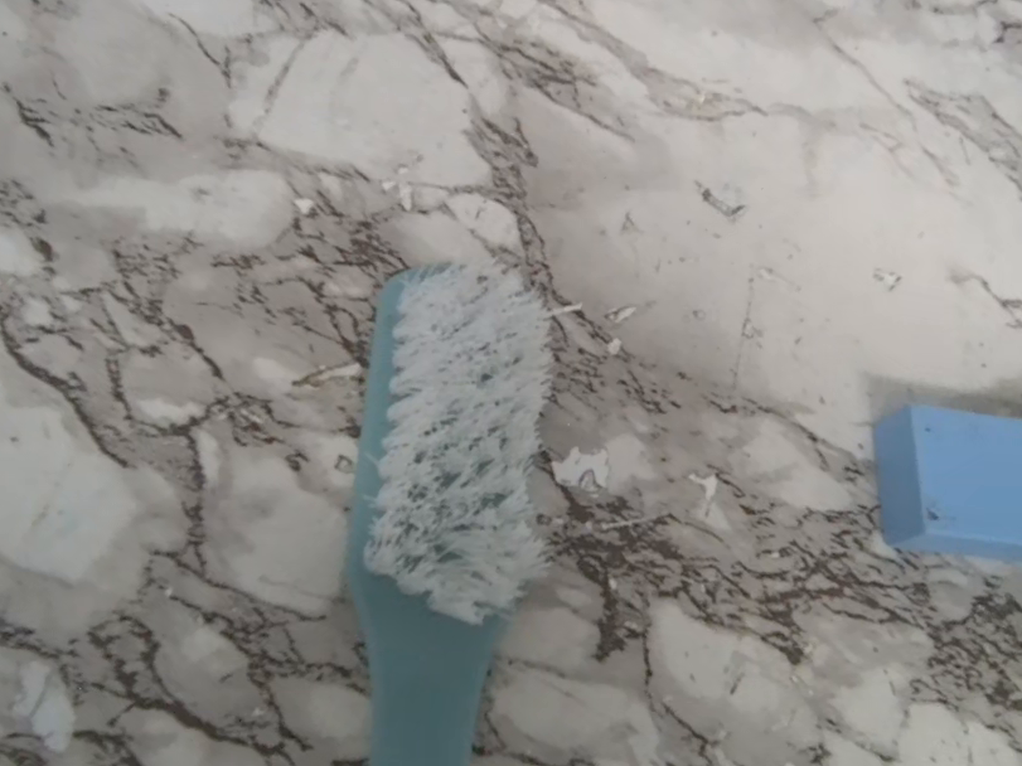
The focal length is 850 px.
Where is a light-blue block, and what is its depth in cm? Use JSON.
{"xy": [1007, 489], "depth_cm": 19.3}
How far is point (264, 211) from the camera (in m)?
0.188
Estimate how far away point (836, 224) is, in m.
0.227
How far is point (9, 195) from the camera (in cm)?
17.5
